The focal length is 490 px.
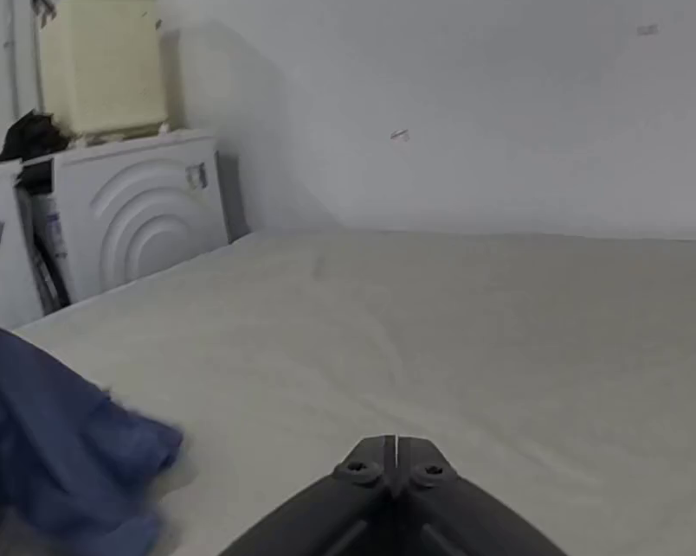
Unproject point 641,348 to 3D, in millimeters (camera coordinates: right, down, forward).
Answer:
(342, 91, 507)

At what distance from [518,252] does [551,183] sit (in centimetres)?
24.2

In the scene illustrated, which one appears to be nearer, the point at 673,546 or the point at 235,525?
the point at 673,546

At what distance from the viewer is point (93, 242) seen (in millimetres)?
1142

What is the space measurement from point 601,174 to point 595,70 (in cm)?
23.5

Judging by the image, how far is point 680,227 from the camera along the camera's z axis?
91.4cm

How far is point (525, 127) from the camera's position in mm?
1053

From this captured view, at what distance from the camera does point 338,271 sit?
3.169 ft

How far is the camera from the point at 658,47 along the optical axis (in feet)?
2.695

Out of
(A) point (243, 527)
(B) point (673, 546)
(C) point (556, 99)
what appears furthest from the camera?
(C) point (556, 99)

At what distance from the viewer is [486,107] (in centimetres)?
109.1

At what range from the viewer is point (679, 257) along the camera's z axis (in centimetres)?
76.7

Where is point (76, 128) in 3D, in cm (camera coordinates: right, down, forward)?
(-82.4, -42.5, 129.5)

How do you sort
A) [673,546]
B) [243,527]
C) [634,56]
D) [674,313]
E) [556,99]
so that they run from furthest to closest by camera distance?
[556,99] > [634,56] > [674,313] > [243,527] > [673,546]

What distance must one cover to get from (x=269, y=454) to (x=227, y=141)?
4.466 ft

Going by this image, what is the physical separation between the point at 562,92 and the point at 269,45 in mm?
891

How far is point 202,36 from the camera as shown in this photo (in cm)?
154.1

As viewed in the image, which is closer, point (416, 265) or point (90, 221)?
point (416, 265)

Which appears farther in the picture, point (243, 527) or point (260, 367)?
point (260, 367)

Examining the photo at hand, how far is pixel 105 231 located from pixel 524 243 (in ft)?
3.329

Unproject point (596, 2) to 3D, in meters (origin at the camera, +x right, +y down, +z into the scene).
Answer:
(0.537, -0.595, 0.861)

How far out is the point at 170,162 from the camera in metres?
1.326

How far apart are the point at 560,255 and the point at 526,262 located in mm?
75
